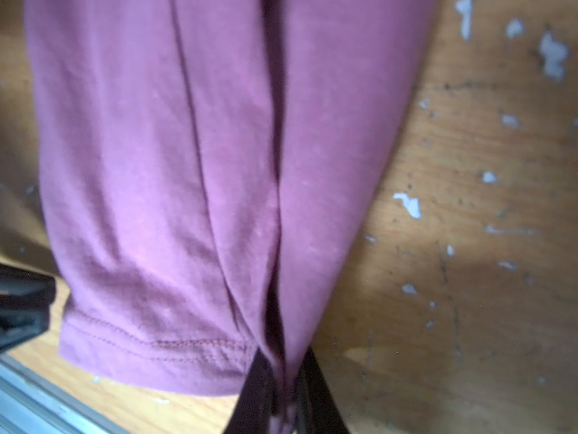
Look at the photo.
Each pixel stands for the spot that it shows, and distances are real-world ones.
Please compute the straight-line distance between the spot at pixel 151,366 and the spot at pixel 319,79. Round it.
0.12 m or so.
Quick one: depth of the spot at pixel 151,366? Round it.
Estimated at 0.10 m.
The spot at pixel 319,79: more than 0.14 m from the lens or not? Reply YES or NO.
NO
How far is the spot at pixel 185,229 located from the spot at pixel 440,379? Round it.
Approximately 0.10 m.
